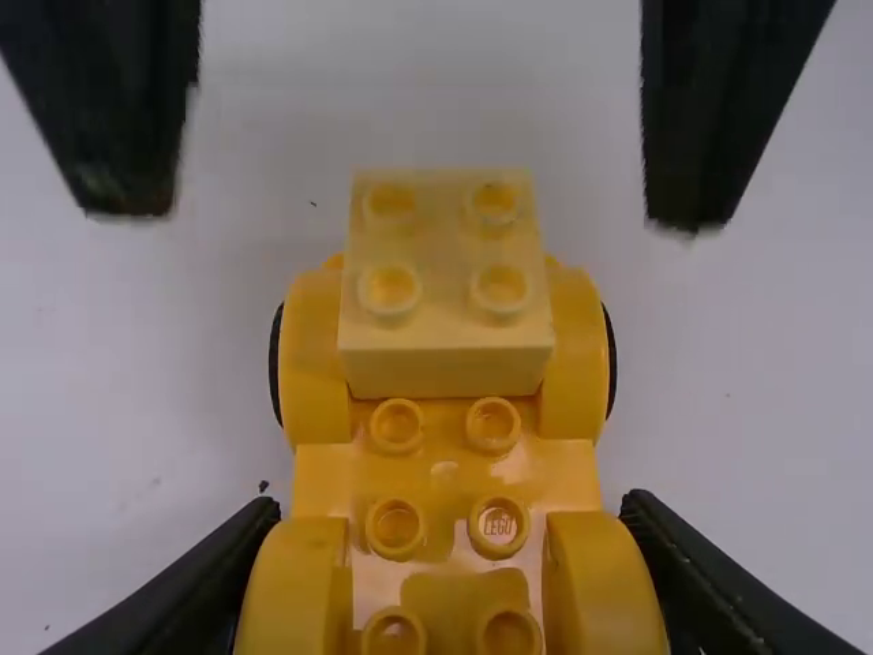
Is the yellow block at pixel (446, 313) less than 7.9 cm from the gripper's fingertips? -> yes
